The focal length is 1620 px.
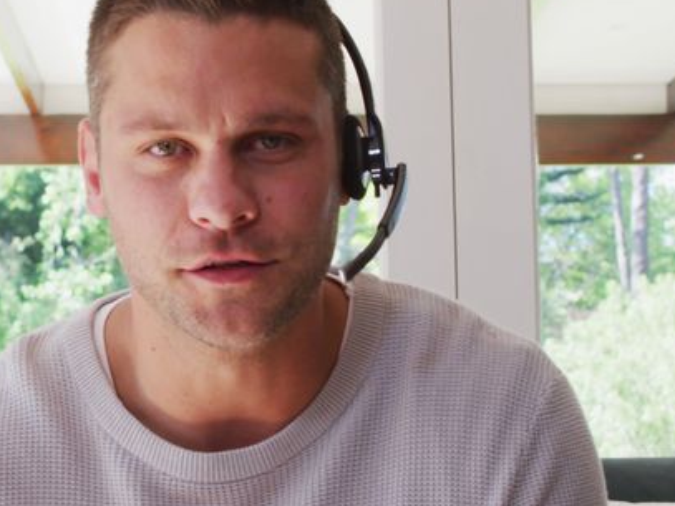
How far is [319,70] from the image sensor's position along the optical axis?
1420mm

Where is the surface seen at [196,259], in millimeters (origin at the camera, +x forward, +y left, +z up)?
(1334, 116, -5)

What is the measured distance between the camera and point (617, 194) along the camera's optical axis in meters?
2.66

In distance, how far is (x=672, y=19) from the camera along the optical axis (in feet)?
8.84

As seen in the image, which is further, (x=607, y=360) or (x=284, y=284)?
(x=607, y=360)

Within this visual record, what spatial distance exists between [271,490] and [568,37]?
1445 millimetres

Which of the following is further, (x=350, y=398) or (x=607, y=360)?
(x=607, y=360)

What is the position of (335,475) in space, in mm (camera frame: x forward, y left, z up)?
(1398, 2, -192)

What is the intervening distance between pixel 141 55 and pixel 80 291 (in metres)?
1.28

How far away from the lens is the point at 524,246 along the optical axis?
2565mm

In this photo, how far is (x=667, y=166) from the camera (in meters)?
2.70

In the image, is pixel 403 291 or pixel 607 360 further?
pixel 607 360

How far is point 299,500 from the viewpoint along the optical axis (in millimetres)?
1388

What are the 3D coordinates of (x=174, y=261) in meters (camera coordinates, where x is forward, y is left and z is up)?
(1.34, 0.13, -0.01)

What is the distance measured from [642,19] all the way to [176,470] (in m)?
1.55

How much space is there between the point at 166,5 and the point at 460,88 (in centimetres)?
124

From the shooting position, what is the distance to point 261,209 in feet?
4.43

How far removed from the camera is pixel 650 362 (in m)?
2.62

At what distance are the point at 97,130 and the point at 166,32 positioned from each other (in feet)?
0.39

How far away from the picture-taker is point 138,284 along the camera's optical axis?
4.51ft

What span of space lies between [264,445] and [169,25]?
0.37 meters
